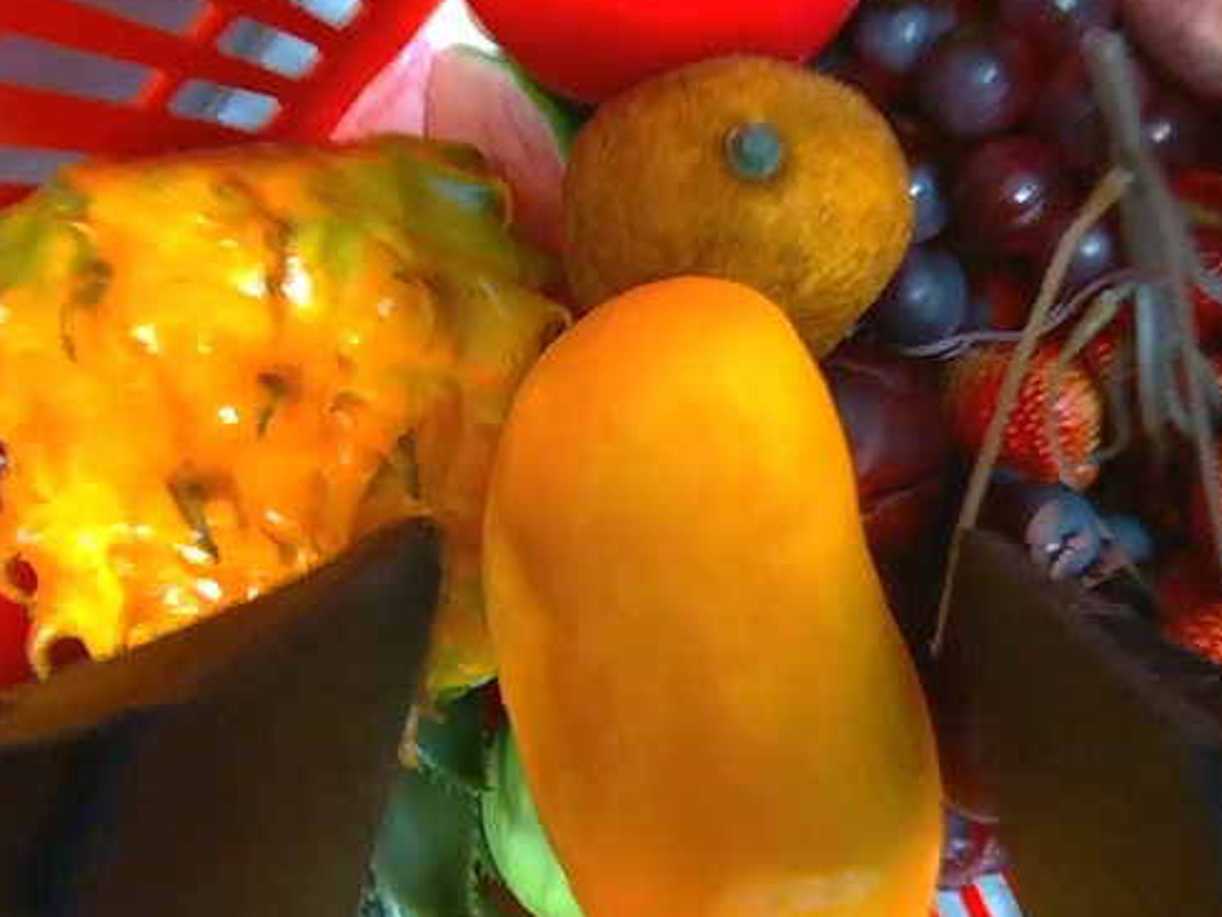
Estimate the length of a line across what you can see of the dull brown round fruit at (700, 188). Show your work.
Real size: about 5.1 cm
Endpoints: (569, 162), (910, 231)
Size in the image = sqrt((910 - 569)^2 + (231 - 162)^2) = 348 px
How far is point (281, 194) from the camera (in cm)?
13.8
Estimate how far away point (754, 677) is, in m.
0.111
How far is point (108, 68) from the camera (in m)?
0.149
